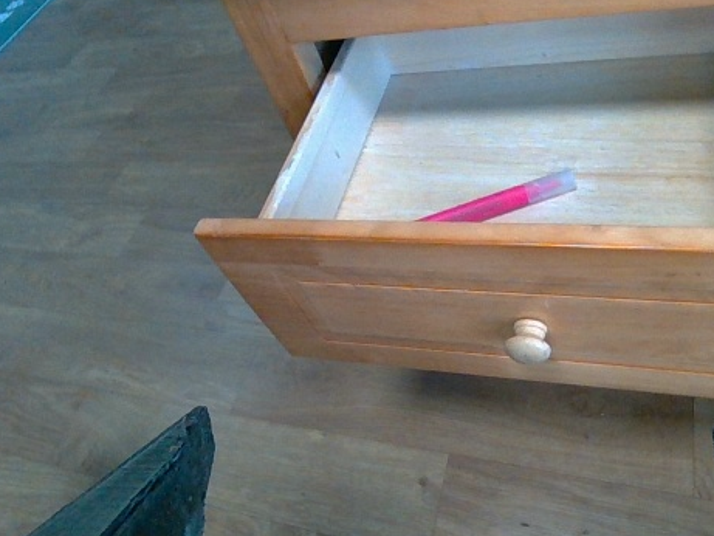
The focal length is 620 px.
What depth does the camera see the surface at (479,13) at?
~0.379 m
So how far away from us is the pink marker at (499,199) in this picture?
~0.425 m
Depth to the open drawer at (558,312), please.
~0.314 m
Give me the direct distance from the open drawer at (558,312) to the pink marker at (499,199).
~0.131 m
